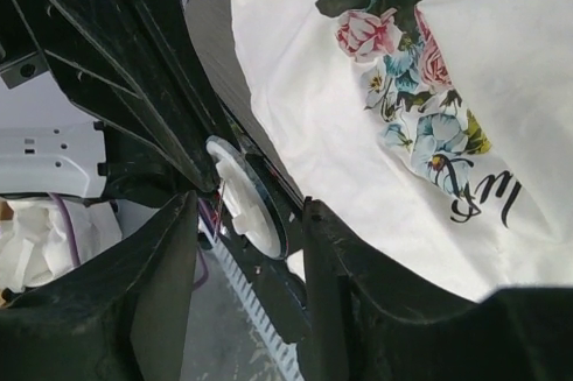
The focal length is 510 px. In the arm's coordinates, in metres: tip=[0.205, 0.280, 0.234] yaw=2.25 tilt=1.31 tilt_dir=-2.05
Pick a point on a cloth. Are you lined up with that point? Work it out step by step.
Cloth: at (570, 9)
Going straight down, the gripper lands at: (260, 202)
Gap right in the picture ~ 0.044 m
Gap up in the picture ~ 0.079 m
Picture right, in the arm's axes = (cos(yaw), sin(yaw)) = (cos(2.25), sin(2.25)) = (-0.628, 0.778)
Picture up, in the arm's axes = (-sin(yaw), cos(yaw)) = (-0.778, -0.628)
Move = gap right * picture right + gap up * picture up = 0.044 * (-0.628, 0.778) + 0.079 * (-0.778, -0.628) = (-0.089, -0.015) m
New position = tip + move = (0.205, 0.280) + (-0.089, -0.015) = (0.116, 0.265) m
Length of the move = sqrt((-0.089)**2 + (-0.015)**2) = 0.090 m
Lined up (within 0.02 m)? 0.090 >= 0.02, so no
